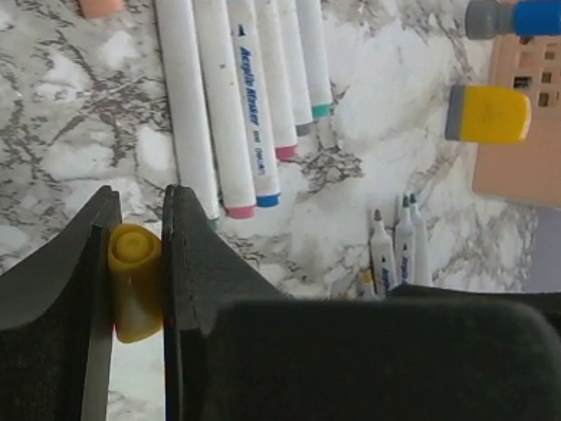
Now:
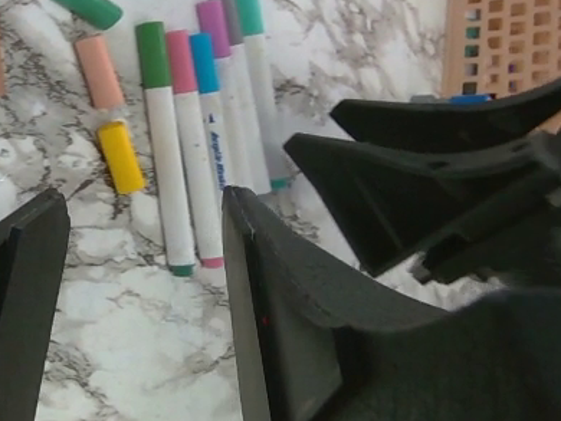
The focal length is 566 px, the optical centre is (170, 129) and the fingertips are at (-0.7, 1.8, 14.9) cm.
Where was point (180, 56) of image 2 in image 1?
out of view
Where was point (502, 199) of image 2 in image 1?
out of view
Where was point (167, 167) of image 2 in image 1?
[184, 95]
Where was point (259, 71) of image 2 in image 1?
out of view
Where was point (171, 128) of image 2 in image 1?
[190, 44]
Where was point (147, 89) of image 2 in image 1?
out of view
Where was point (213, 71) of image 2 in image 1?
out of view
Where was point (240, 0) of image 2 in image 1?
out of view
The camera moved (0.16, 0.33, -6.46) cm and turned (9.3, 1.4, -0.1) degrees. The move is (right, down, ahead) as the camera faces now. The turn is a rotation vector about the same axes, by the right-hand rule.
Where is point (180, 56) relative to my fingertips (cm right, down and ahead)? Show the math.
Same point in image 1: out of view, so can't triangulate
Estimated depth ≈ 27.0 cm
Right of the camera = (x - centre x) × depth / focal length = (180 - 170) × 27.0 / 566 = 0.5 cm
Down from the camera = (y - centre y) × depth / focal length = (56 - 129) × 27.0 / 566 = -3.5 cm
Offset = (right, down, depth) - fingertips = (0.5, -3.5, 27.0) - (-0.7, 1.8, 14.9) = (1.2, -5.3, 12.1) cm
Between the fingers? no
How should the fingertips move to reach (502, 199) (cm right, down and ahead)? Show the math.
Same point in image 1: out of view, so can't triangulate
Estimated depth ≈ 22.4 cm
Right of the camera ≈ 13.3 cm
Down from the camera ≈ 2.8 cm
Offset = (right, down, depth) - fingertips = (13.3, 2.8, 22.4) - (-0.7, 1.8, 14.9) = (14.0, 1.0, 7.5) cm
Between the fingers? no
